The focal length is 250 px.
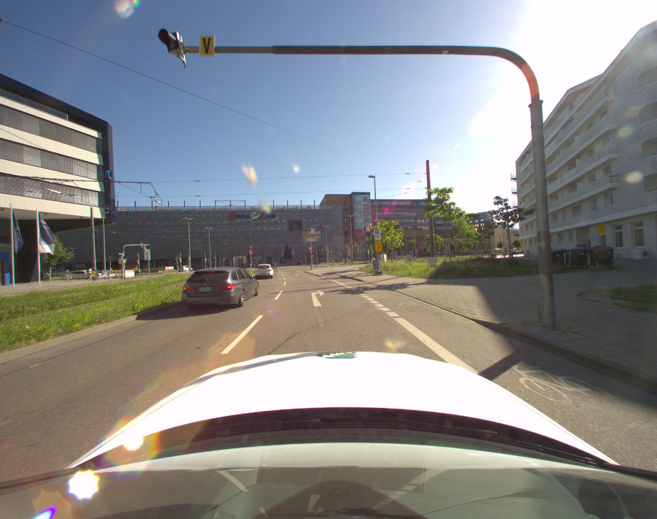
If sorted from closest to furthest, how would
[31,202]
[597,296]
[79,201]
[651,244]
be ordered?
[597,296]
[651,244]
[31,202]
[79,201]

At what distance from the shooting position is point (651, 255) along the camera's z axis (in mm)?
20770

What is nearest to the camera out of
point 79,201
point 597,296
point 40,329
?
point 40,329

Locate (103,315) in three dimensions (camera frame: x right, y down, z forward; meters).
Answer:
(-6.04, 1.49, 6.45)

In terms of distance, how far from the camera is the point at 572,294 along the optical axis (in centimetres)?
713

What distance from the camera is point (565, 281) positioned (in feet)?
33.5

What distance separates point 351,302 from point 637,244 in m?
31.0

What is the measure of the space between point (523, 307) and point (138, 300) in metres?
11.6

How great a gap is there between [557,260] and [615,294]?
37.5ft

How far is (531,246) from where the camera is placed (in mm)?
51545

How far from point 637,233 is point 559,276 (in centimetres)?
1987

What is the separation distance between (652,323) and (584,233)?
1543 inches

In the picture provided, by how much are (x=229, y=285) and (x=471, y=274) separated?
44.4 feet

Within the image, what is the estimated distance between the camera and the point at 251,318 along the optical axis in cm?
673

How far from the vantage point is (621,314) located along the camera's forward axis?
5046 millimetres

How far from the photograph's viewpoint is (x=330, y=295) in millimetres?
10676

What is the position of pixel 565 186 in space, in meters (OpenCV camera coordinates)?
(31.75, -9.60, 33.62)

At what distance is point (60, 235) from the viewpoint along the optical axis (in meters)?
26.0

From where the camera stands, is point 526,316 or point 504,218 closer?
point 526,316

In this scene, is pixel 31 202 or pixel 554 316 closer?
pixel 554 316

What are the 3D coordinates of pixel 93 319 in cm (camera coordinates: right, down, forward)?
(-592, 151, 607)

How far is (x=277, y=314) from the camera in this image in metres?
7.17
